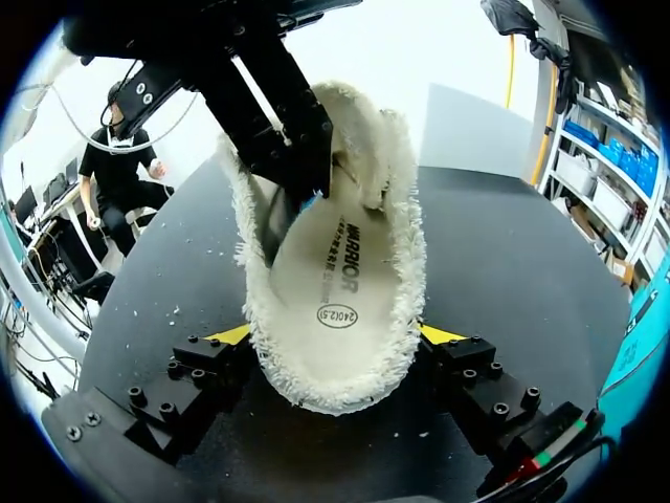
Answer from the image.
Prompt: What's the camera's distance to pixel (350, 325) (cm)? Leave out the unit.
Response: 8.7

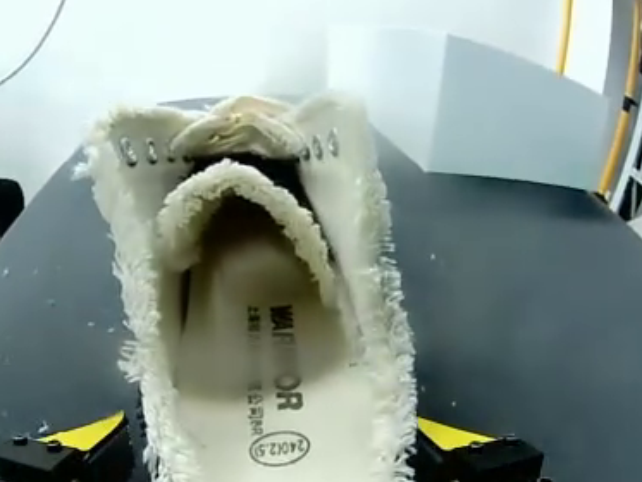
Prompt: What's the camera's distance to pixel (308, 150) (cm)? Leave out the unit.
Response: 15.0

